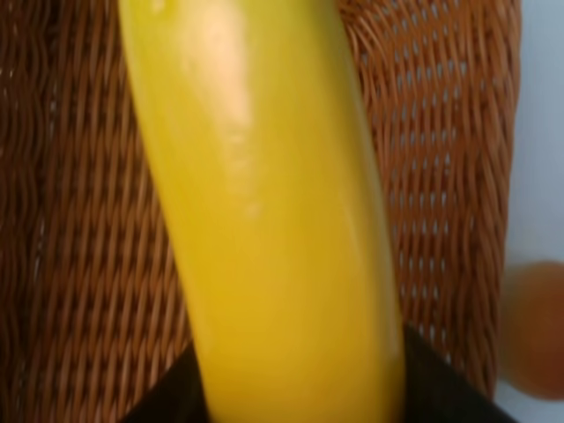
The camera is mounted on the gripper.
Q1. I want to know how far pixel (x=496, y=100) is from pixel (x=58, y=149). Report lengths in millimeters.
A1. 156 millimetres

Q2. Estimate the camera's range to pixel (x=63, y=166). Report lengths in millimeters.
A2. 197 millimetres

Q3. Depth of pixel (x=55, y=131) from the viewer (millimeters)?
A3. 196 millimetres

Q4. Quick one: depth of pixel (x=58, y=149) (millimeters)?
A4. 196 millimetres

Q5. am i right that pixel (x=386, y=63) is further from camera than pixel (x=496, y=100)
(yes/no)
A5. yes

